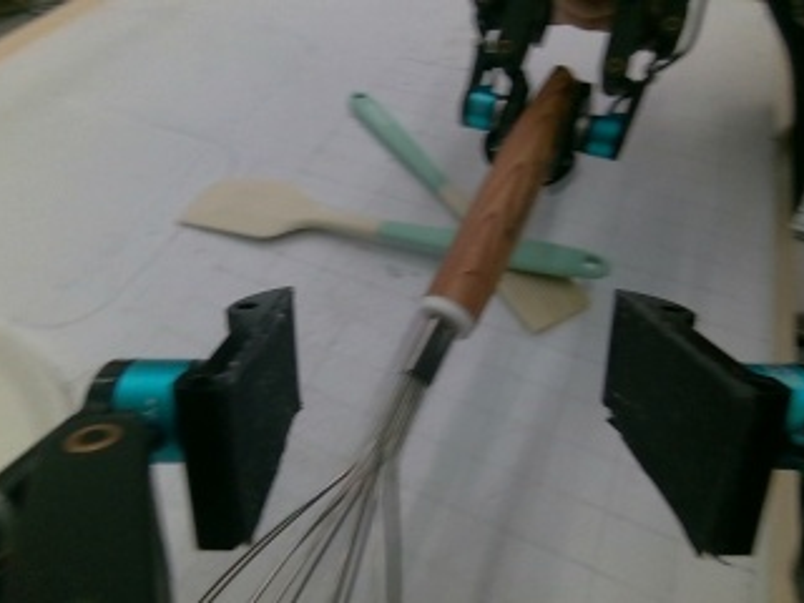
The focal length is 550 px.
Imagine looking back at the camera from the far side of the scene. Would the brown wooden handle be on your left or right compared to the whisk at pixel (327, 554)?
left
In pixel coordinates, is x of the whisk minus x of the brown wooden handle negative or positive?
negative
